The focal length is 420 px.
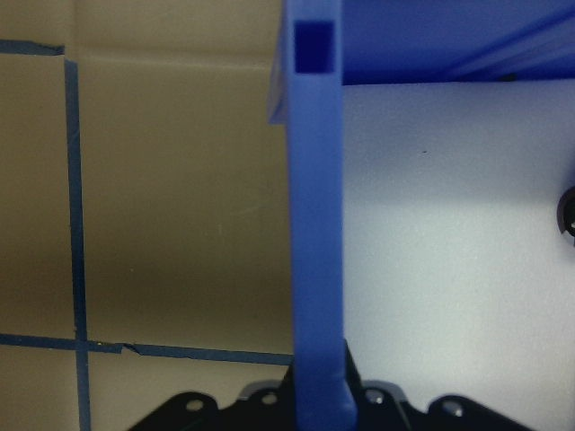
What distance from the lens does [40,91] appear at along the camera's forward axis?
32.0cm

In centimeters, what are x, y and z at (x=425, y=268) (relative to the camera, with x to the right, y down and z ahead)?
(10.3, 4.1, 31.9)

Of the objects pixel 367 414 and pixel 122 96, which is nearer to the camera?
pixel 367 414

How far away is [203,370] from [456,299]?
8.57 inches

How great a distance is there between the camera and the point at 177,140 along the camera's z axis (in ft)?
1.061

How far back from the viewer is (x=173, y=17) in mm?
308

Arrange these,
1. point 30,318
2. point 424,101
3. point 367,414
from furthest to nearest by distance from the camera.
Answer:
point 30,318
point 424,101
point 367,414

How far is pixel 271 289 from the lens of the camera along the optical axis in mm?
342

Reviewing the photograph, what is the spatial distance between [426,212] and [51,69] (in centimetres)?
30.5

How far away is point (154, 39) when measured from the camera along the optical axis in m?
0.311

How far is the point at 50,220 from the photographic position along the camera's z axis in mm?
337

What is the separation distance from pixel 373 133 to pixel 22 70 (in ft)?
0.893

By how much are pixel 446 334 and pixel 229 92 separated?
254 millimetres

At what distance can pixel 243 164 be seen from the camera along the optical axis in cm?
32.5

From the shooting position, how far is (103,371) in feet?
1.179

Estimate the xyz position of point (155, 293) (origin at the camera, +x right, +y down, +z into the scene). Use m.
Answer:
(-0.113, 0.065, 0.346)

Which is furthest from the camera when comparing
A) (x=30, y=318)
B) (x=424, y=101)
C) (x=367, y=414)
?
(x=30, y=318)

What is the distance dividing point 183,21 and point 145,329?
0.249 metres

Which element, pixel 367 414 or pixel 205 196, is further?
pixel 205 196

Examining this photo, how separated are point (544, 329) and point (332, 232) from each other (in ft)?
1.016

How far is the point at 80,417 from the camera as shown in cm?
36.8

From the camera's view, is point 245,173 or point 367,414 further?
point 245,173

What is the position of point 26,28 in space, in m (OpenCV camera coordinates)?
(-0.200, -0.142, 0.312)
